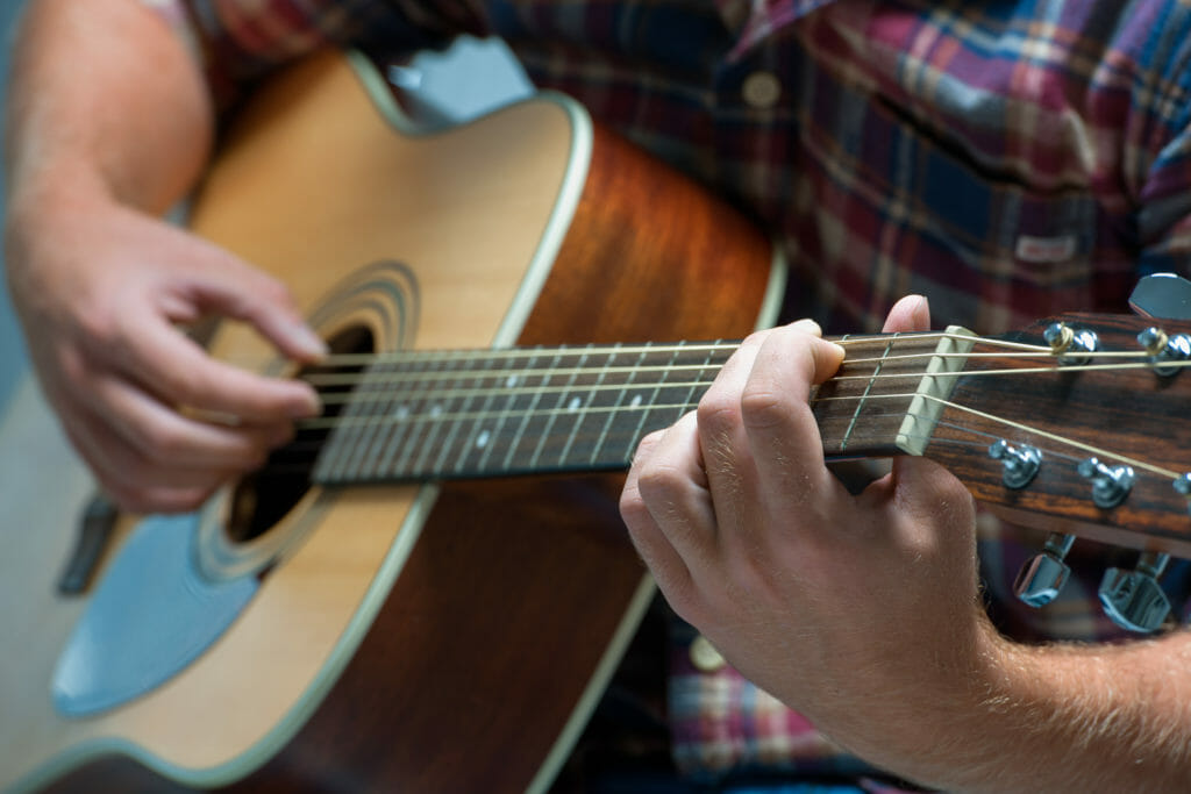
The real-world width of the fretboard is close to 4.4 cm.
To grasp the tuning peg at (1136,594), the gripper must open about 2.0 cm.
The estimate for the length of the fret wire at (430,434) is 4.5 cm.
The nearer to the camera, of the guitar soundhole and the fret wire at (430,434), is the fret wire.
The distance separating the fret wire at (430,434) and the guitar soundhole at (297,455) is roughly 13.0 cm.
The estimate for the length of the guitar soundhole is 11.6 cm.
